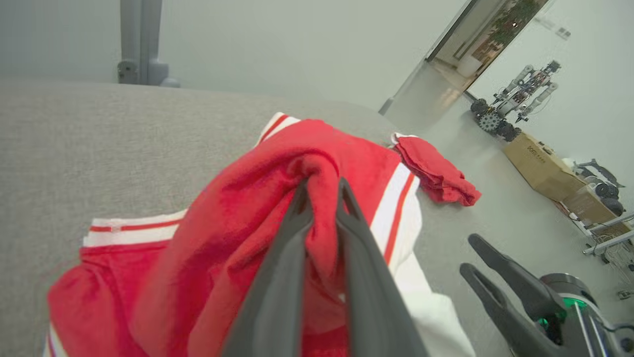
**Question:** Hooking the garment @ (446, 185) and towing it rightward across the picture would take it which way, toward the centre or away from the centre?
**Answer:** Away from the centre

**Question:** Suppose the robot wants the garment @ (446, 185) dead centre in its view. Should it rotate the camera right or left?
**Answer:** Right

**Question:** Which vertical line of a 3x3 composition grid lies closer to the cardboard box @ (553, 180): right or left?
**Answer:** Right

